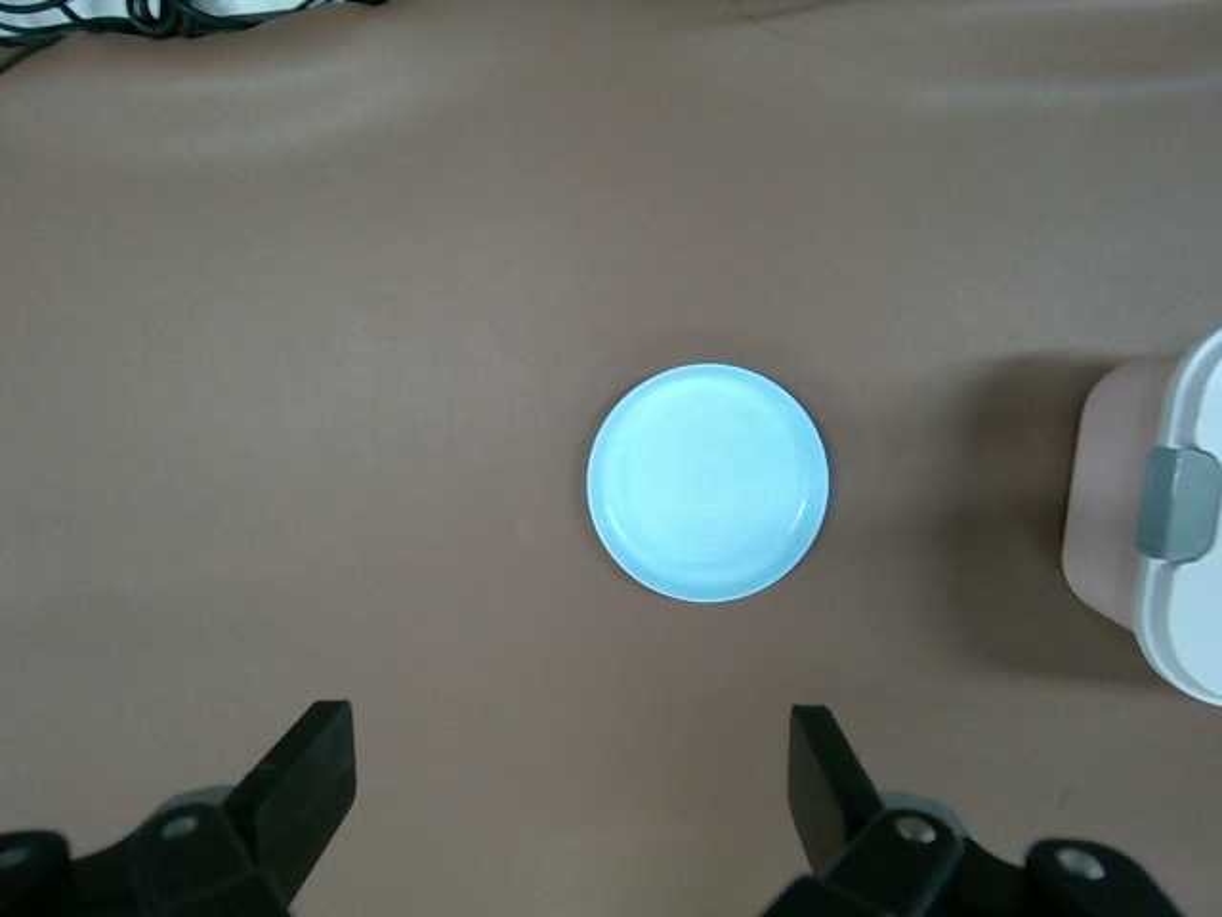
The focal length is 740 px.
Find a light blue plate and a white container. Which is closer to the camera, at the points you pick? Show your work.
Light blue plate: at (707, 482), depth ≈ 58.8 cm
White container: at (1142, 553), depth ≈ 43.8 cm
Depths: 43.8 < 58.8
Closer to the camera: white container
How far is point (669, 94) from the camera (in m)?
0.570
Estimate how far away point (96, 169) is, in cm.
59.4
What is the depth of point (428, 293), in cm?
59.1
